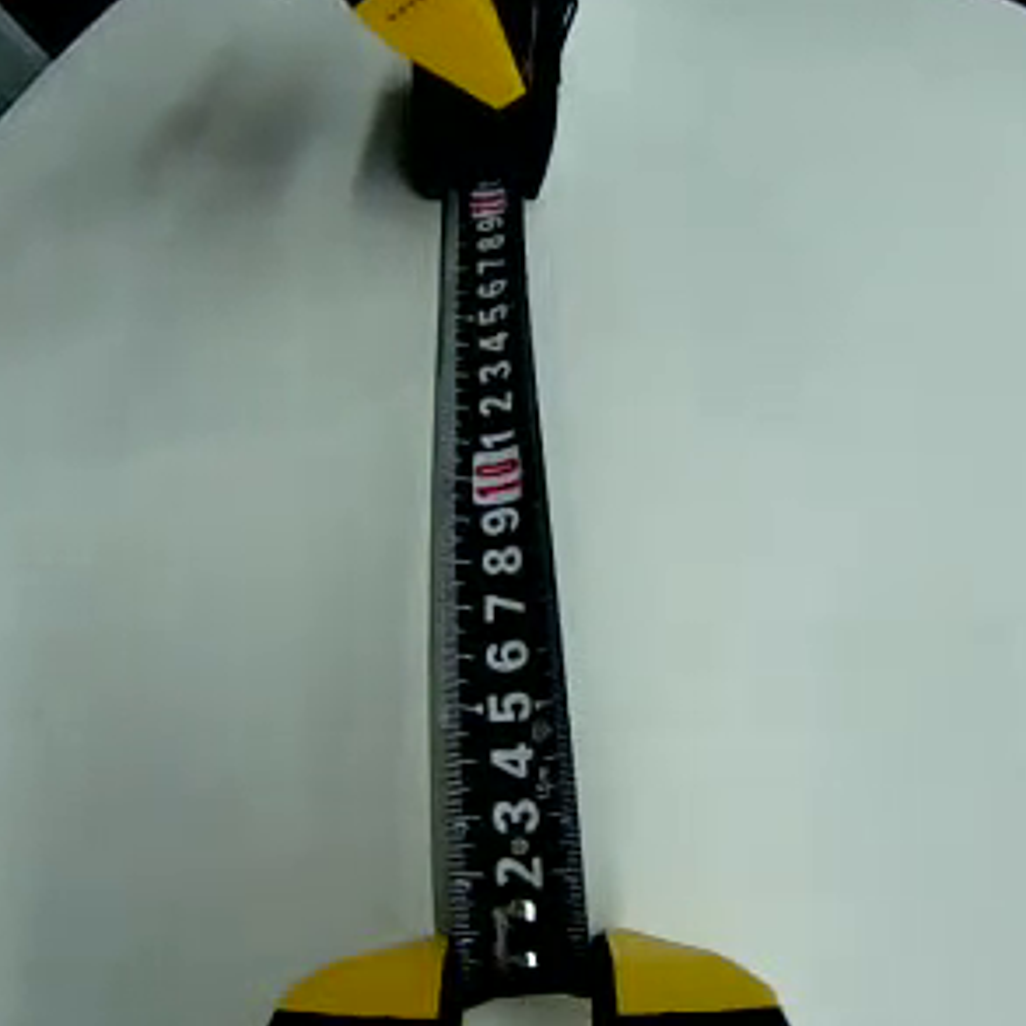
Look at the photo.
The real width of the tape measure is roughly 2.3 cm.
